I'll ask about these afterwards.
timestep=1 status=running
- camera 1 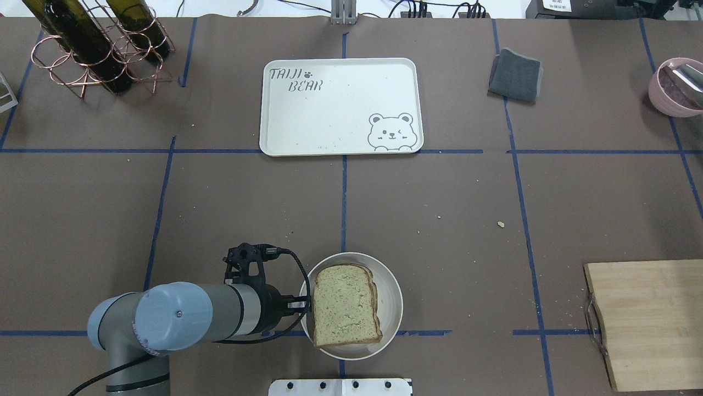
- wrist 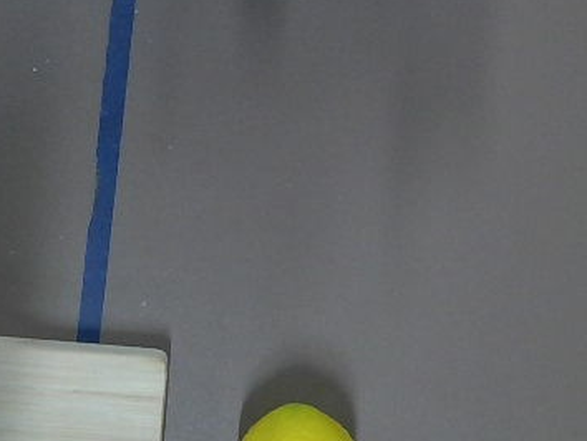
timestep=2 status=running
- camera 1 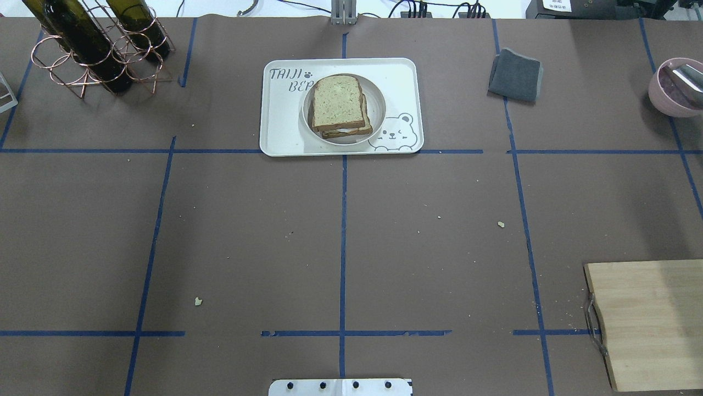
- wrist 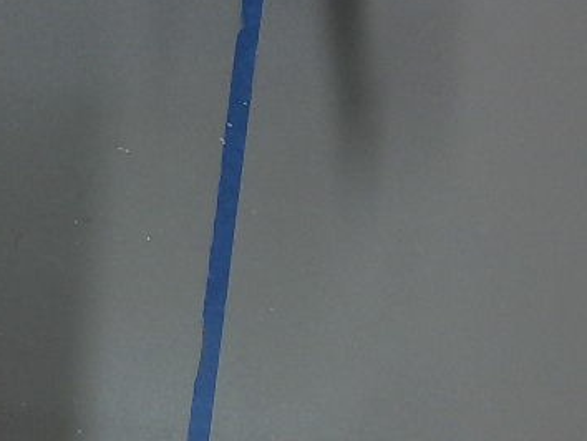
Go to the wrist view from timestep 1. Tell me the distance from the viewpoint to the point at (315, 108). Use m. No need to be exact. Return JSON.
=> {"result_m": 0.33}
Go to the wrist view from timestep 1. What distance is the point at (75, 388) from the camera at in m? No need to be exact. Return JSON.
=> {"result_m": 0.31}
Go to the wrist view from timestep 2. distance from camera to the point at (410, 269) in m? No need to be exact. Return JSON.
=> {"result_m": 0.36}
